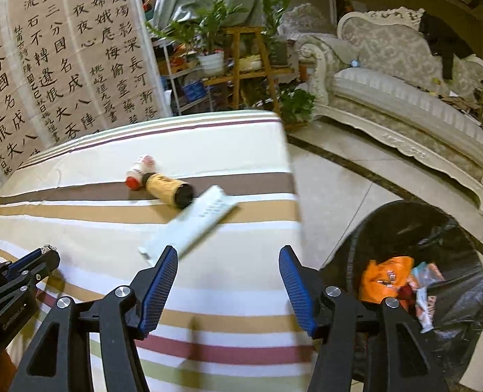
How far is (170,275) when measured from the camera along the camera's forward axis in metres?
0.101

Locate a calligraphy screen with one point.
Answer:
[39,61]

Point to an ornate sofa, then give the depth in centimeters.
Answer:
[400,106], 92.9 centimeters

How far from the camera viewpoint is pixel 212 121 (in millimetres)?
318

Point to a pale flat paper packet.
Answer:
[190,223]

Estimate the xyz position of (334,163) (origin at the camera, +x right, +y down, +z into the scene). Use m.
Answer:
(0.560, -0.192, 1.185)

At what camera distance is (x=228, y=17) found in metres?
0.994

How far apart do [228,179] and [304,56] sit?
58.66 inches

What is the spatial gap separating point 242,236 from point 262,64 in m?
1.183

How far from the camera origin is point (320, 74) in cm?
123.8

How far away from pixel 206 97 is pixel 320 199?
1032 mm

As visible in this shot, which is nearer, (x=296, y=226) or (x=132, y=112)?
(x=296, y=226)

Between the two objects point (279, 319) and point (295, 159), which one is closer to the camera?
point (279, 319)

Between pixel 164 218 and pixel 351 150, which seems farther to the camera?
pixel 351 150

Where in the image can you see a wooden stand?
(249, 61)

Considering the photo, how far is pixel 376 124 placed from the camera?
1.154 m

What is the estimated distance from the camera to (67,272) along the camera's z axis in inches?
5.67

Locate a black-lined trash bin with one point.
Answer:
[449, 237]

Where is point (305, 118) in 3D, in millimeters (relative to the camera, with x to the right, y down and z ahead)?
(417, -494, 1262)

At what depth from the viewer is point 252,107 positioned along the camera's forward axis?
1.277 m

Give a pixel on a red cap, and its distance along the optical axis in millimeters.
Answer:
(133, 183), 209 millimeters

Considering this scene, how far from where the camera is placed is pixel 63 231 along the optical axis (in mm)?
181

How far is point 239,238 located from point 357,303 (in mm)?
106
